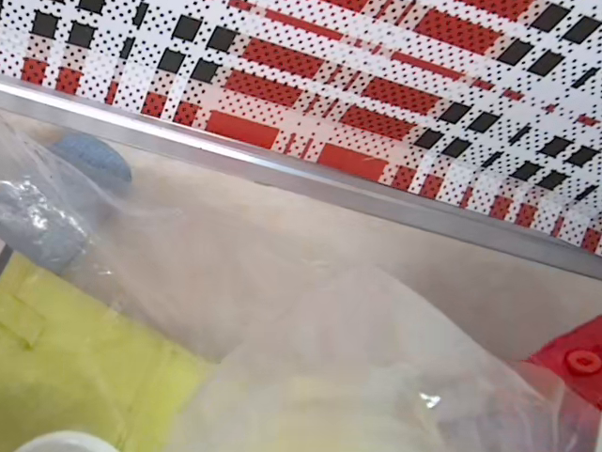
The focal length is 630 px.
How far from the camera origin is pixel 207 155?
555 millimetres

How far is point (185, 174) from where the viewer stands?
0.500m

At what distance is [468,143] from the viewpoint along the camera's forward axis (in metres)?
0.653

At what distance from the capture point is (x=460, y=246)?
63.3 centimetres

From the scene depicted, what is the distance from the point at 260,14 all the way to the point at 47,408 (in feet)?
1.186

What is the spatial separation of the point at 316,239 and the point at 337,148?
12.1cm

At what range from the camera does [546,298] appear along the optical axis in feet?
2.138

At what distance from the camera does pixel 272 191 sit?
1.780ft

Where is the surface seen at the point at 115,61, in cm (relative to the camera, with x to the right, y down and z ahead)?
(-15.2, -12.9, 50.7)

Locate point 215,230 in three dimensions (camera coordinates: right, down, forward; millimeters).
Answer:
(-66, 3, 481)

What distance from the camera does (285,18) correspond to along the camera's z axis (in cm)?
51.0

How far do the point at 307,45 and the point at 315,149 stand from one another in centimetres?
11.3

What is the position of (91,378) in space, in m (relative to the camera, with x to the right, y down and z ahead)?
(-0.082, 0.057, 0.241)

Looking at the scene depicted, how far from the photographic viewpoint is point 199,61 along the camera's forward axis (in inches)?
20.70

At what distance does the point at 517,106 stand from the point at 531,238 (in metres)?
0.141

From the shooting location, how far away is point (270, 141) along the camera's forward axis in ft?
1.987
